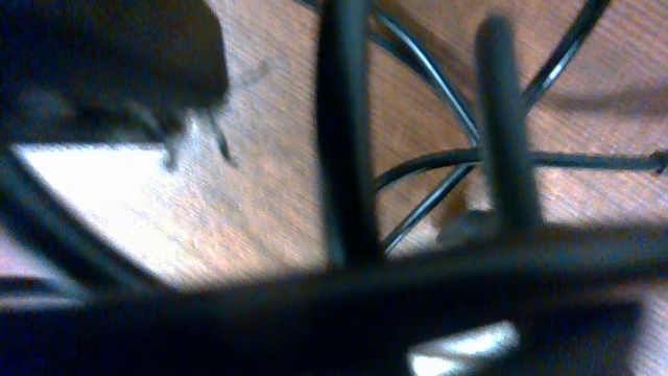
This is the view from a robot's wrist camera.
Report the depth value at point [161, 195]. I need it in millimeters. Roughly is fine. 123 millimeters
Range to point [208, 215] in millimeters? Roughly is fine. 121 millimeters
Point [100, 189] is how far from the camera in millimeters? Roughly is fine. 129 millimeters
